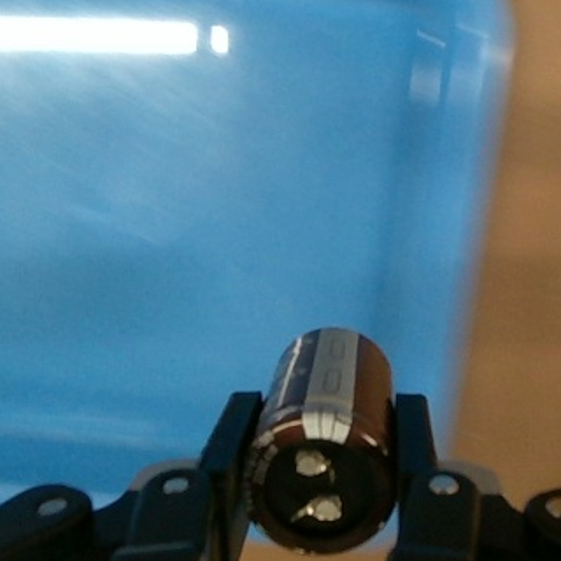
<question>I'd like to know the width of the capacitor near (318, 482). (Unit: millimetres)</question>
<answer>26 mm</answer>
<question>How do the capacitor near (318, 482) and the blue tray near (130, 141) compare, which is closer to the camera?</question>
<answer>the capacitor</answer>
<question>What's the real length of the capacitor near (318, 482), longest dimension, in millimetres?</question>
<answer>47 mm</answer>
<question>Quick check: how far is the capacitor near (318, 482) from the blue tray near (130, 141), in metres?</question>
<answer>0.208 m</answer>
